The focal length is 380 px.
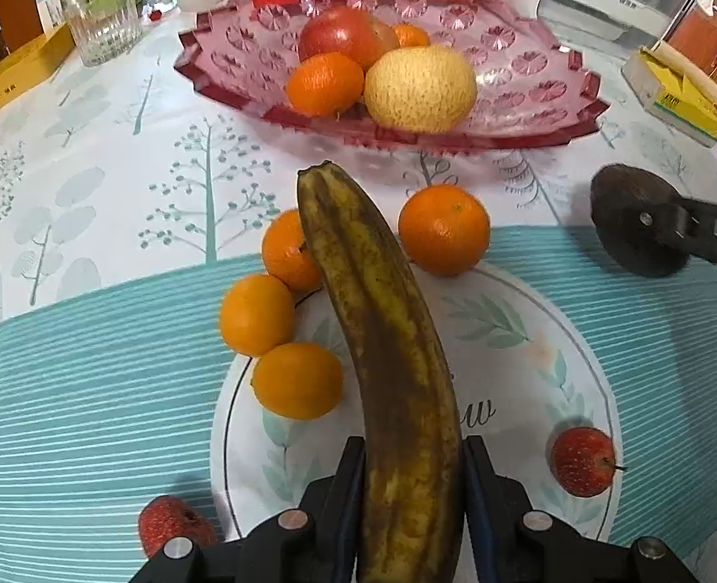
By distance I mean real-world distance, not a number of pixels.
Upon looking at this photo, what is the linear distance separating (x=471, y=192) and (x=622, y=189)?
9.2 cm

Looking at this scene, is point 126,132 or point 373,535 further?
point 126,132

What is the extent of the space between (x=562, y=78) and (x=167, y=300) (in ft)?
0.955

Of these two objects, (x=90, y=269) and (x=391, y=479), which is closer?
(x=391, y=479)

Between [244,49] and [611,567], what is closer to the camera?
[611,567]

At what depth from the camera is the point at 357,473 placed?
0.092 metres

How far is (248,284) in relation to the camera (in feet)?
0.508

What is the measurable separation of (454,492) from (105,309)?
7.47 inches

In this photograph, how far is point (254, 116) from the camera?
14.3 centimetres

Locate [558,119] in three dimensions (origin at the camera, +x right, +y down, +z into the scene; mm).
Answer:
(113, -108, 189)

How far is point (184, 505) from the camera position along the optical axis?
12.4cm

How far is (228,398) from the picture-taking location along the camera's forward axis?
0.160 m

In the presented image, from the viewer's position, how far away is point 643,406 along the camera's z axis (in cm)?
16.8

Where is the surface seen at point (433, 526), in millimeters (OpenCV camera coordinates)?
(16, 54, 76)

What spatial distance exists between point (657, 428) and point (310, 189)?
0.726 ft

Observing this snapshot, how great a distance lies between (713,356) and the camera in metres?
0.188

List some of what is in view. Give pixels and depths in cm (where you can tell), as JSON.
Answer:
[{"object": "drinking glass", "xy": [98, 19]}, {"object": "apple", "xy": [342, 34], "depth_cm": 20.9}, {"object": "yellow box", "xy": [12, 85]}, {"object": "pink glass dish", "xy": [535, 115]}, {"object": "yellow pear", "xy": [420, 88], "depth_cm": 18.6}]

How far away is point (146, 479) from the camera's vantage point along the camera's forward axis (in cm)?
13.9
